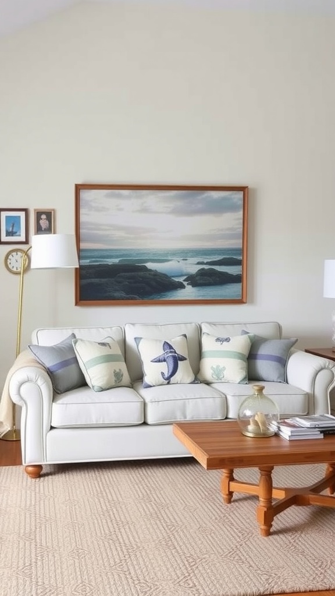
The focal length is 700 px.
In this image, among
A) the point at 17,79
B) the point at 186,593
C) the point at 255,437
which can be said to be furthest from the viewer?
the point at 17,79

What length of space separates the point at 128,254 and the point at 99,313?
1.69 ft

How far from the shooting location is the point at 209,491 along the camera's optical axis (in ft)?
12.9

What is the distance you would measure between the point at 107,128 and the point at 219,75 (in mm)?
1010

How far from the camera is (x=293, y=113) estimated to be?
224 inches

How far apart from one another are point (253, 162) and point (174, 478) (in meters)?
2.72

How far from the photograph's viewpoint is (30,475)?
4199 millimetres

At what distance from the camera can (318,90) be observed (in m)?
5.73

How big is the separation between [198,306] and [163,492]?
201cm

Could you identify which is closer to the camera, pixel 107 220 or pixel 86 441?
pixel 86 441

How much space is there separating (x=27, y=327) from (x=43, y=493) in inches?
70.4

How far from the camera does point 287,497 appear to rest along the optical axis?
3467 mm

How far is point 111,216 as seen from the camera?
215 inches

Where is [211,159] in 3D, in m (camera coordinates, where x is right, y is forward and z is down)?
(0.35, 5.59, -1.11)

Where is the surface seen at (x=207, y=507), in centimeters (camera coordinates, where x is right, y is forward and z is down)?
(21, 367, 110)

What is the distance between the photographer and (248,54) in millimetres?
5605

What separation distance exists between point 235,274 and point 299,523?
2578 mm

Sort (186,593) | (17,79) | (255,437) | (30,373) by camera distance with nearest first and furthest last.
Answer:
(186,593) → (255,437) → (30,373) → (17,79)

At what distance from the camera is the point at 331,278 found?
5258 millimetres

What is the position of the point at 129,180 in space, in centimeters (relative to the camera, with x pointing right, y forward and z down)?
(-30, 548, -92)

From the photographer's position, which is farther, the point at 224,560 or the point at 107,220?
the point at 107,220

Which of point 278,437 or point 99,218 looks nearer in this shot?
point 278,437

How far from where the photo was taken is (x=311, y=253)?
579 centimetres
